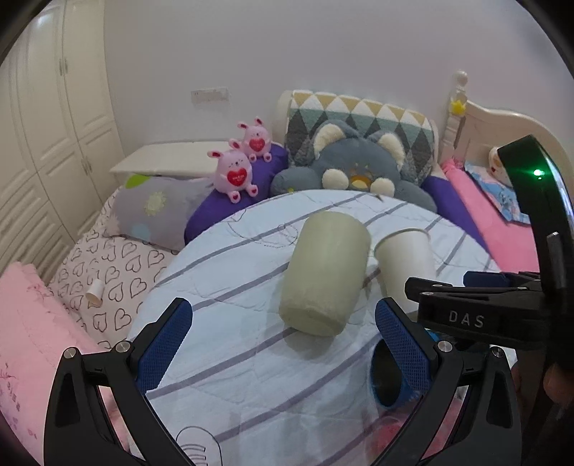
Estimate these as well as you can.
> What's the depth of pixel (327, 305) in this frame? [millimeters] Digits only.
161
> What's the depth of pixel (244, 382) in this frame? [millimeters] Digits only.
160
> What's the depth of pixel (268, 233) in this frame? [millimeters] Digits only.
296
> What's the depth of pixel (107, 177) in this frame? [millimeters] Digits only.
1304
